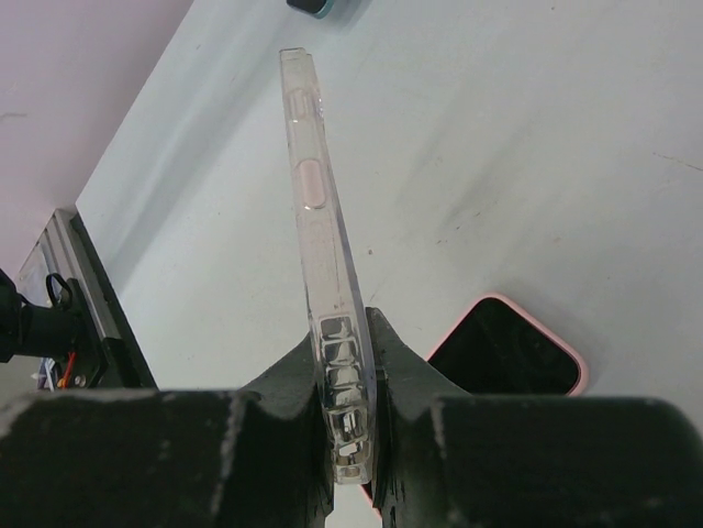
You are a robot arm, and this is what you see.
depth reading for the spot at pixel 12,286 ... 0.51 m
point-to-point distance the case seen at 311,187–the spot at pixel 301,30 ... 0.44 m
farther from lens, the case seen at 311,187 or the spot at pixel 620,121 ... The spot at pixel 620,121
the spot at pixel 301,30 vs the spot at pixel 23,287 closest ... The spot at pixel 301,30
